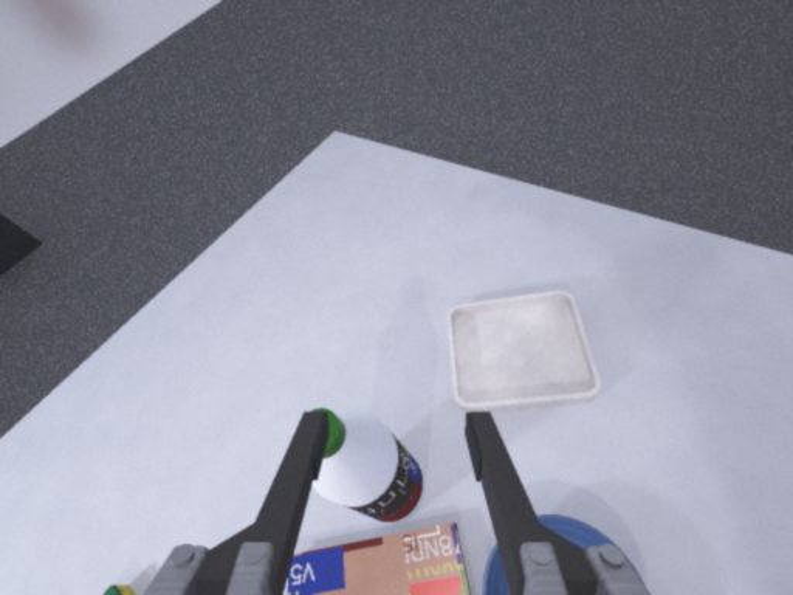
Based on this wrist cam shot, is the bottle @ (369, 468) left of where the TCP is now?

yes

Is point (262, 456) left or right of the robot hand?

left

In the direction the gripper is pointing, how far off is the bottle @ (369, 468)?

11.5 cm

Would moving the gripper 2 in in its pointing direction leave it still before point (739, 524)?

yes

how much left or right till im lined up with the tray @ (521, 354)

right 14.1 cm

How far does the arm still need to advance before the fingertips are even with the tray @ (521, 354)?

29.9 cm

